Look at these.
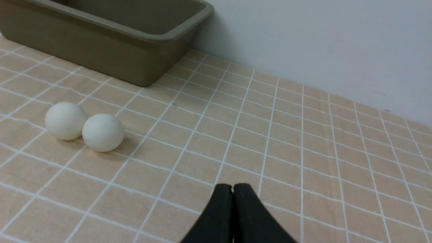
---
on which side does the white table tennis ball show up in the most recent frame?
left
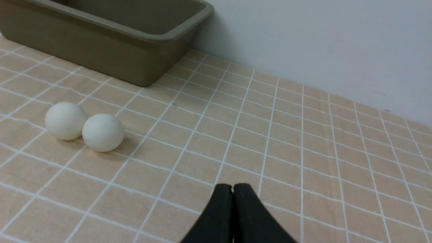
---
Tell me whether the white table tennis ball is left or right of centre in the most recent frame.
left
